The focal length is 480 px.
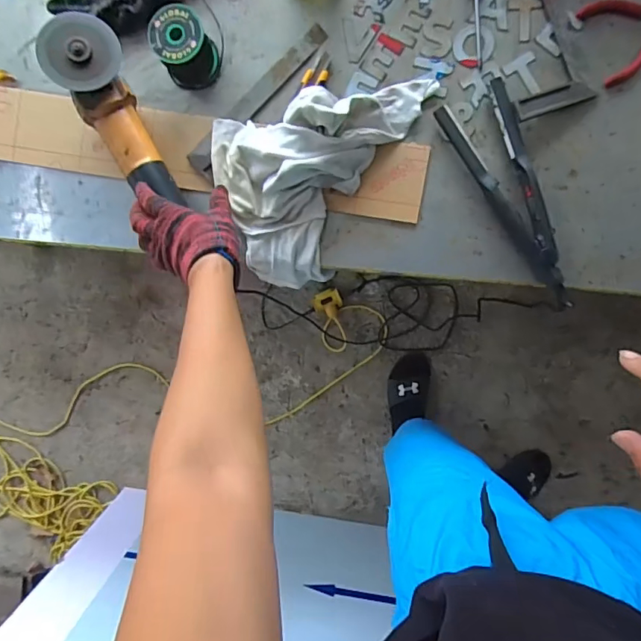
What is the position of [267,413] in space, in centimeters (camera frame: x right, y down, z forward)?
(-15.9, 27.8, 143.1)

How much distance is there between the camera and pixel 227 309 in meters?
0.480

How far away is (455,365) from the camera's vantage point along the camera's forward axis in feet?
4.553

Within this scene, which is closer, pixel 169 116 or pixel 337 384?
pixel 169 116

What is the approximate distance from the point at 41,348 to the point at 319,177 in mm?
1262

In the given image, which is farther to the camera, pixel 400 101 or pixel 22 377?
pixel 22 377

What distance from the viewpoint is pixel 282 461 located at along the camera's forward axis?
1451 mm

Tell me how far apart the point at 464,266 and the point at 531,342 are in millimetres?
832

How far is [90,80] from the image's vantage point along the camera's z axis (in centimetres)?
57.7

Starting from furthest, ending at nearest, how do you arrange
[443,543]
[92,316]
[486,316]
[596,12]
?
[92,316] → [486,316] → [596,12] → [443,543]

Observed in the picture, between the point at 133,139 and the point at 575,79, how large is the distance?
0.573 meters

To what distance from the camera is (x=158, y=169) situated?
0.628 meters

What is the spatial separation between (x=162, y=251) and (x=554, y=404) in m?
1.215

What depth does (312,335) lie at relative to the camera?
4.667 ft

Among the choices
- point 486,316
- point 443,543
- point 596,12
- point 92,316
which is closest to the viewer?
point 443,543

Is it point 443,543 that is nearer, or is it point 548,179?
point 443,543

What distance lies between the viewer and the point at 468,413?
55.24 inches

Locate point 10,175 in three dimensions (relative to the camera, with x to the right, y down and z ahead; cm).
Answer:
(-45.6, -21.3, 68.9)

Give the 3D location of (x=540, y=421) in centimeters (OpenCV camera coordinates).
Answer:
(63.2, 29.1, 138.3)

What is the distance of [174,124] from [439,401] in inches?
41.83

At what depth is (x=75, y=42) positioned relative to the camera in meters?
0.567

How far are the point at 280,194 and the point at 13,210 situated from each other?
0.402m

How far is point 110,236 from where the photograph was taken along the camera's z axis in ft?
2.234
